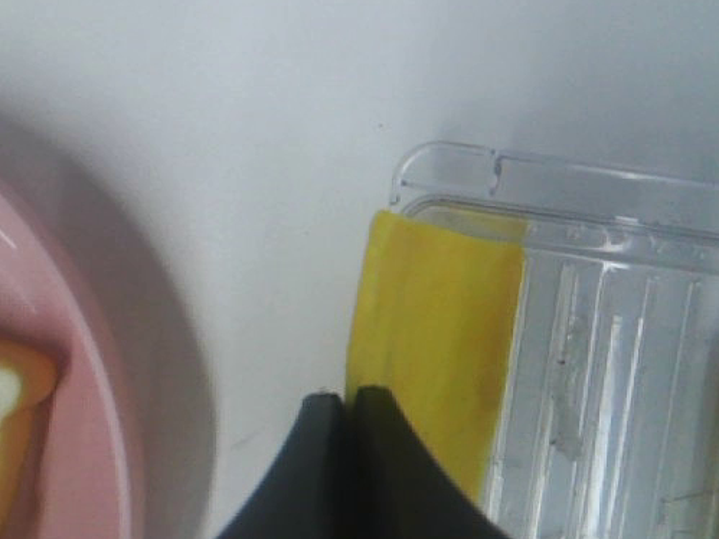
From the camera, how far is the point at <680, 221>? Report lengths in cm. 15 cm or so.
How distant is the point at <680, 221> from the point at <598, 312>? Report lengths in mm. ~50 mm
